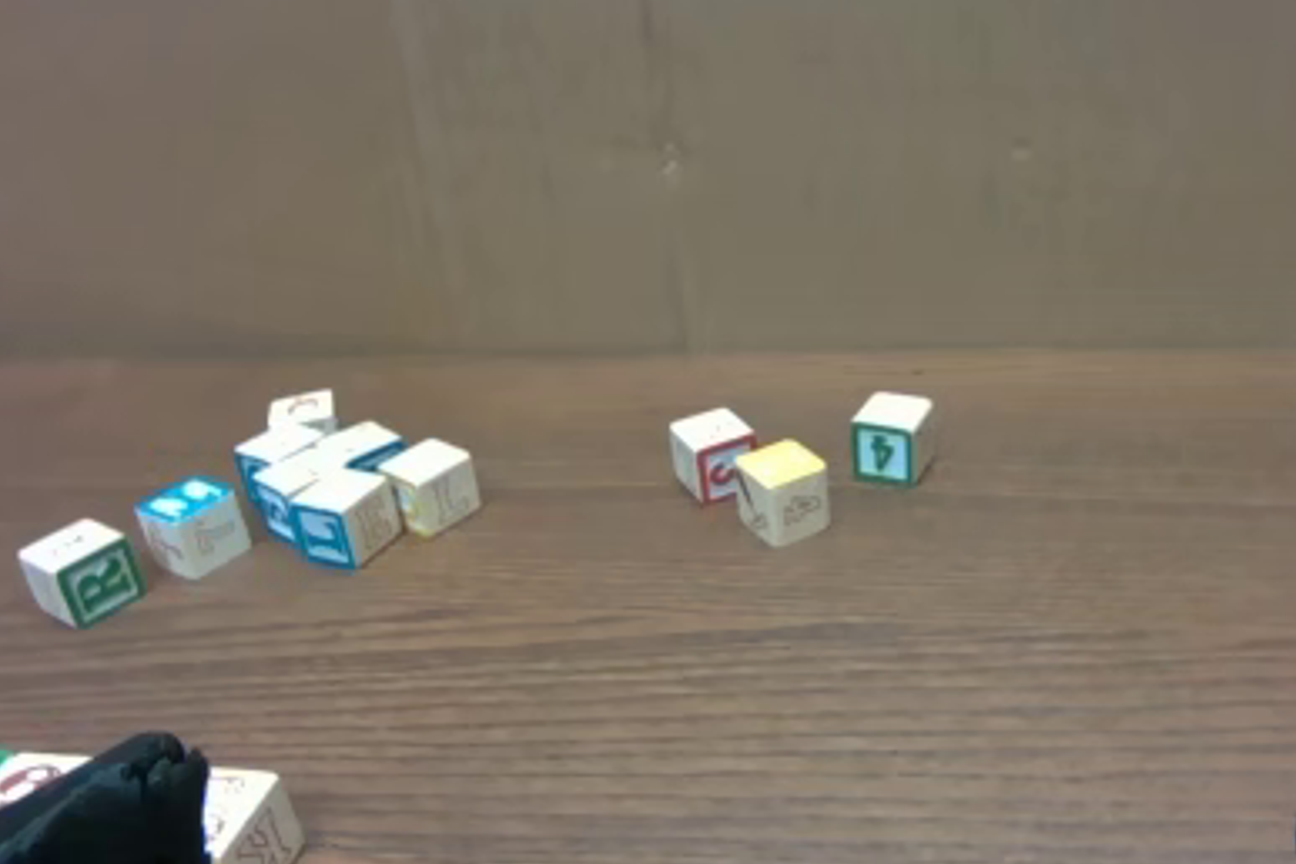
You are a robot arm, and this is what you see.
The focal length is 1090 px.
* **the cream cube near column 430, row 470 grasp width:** 3.6cm
